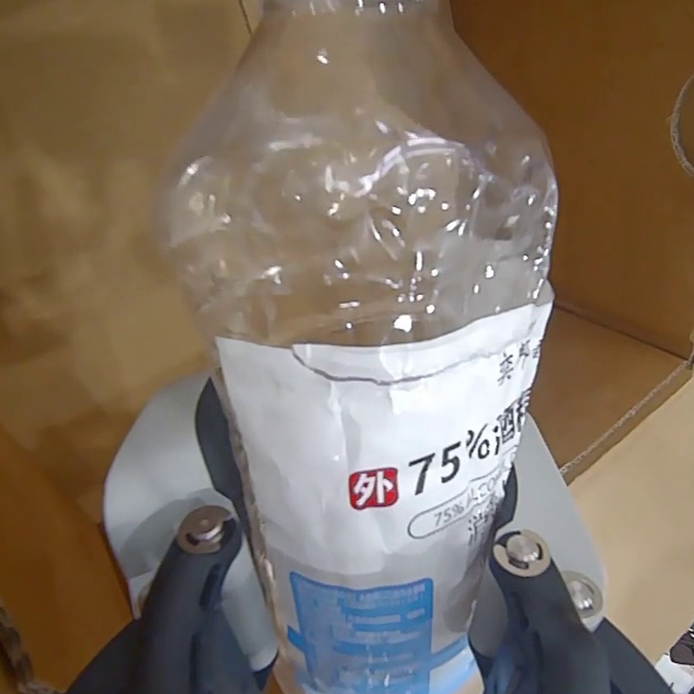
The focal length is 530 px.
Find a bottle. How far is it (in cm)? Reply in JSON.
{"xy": [360, 203], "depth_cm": 6.5}
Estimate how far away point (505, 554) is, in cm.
9.0
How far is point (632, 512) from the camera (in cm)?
25.6
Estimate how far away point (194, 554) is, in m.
0.086
